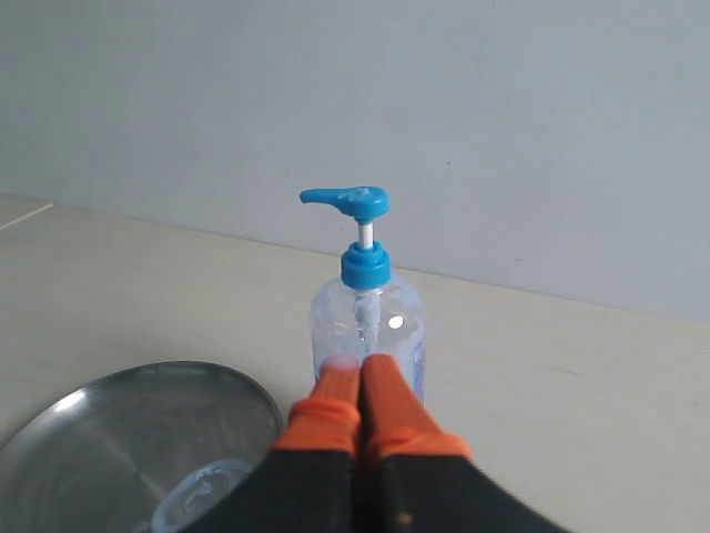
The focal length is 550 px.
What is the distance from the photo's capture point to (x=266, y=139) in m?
0.719

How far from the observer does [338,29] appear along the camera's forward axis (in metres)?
0.603

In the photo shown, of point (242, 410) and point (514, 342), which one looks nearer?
point (242, 410)

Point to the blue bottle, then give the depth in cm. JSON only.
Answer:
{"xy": [383, 317], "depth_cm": 36.0}

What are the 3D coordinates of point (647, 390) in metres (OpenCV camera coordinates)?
(0.274, 0.136, 0.516)

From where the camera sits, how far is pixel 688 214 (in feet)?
1.787

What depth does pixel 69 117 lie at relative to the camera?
33.93 inches

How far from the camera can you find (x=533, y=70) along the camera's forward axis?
540 mm

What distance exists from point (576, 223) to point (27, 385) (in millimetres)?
605

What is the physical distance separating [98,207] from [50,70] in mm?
229

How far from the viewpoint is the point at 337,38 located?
1.996 ft

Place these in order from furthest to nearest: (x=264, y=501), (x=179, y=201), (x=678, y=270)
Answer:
(x=179, y=201), (x=678, y=270), (x=264, y=501)

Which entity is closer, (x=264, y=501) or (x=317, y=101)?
(x=264, y=501)

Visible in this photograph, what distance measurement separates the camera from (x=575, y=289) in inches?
25.14

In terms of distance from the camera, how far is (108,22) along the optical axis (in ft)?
2.413

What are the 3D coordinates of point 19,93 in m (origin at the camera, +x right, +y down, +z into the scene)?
(-0.535, -0.240, 0.884)

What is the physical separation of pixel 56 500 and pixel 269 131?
46.1 centimetres

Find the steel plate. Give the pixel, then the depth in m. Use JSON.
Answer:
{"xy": [123, 434], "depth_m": 0.508}

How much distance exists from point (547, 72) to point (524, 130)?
0.062 metres
